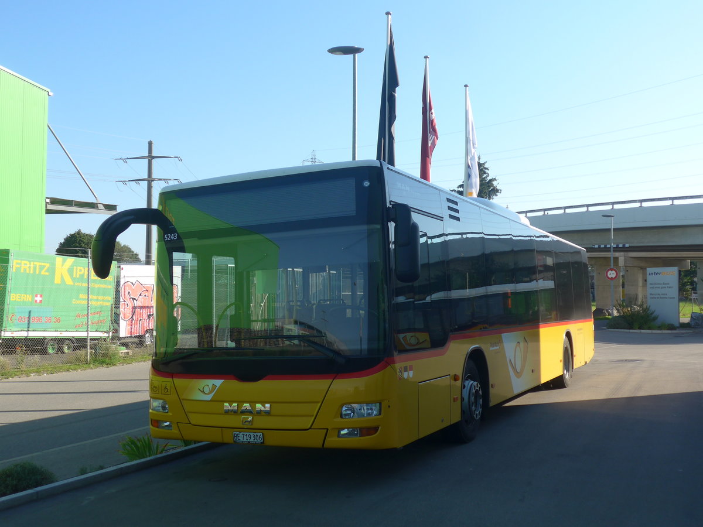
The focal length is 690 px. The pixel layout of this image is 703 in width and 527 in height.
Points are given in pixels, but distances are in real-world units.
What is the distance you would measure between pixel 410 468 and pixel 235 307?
98.6 inches

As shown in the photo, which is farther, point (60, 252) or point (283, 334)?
point (60, 252)

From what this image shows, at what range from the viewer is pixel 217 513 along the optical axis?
18.6 feet

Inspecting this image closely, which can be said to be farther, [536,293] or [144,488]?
[536,293]

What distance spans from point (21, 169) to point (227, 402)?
27.4m

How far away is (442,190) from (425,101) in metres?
14.5

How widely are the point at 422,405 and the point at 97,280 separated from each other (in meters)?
19.7

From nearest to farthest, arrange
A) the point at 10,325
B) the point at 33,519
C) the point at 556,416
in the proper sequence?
the point at 33,519 < the point at 556,416 < the point at 10,325

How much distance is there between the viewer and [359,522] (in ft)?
17.5

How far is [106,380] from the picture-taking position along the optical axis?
16.0m

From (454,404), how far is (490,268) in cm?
236

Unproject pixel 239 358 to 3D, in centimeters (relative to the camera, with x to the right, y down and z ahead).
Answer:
(-105, 89, 645)

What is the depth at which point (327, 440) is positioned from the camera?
615 cm

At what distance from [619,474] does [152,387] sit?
186 inches

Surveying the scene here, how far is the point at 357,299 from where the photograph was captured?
624 cm

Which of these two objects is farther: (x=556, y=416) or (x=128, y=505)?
(x=556, y=416)

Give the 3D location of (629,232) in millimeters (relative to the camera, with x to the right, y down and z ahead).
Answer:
(19995, -2212, 49719)

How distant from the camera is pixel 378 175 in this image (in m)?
6.48

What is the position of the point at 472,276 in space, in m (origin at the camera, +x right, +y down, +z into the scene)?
(1.52, 0.16, 8.69)

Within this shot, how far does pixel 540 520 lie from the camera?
17.5ft

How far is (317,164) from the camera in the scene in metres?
6.69

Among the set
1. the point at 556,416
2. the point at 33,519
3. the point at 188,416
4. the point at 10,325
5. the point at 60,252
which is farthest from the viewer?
the point at 60,252

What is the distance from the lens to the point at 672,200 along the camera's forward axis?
149 ft
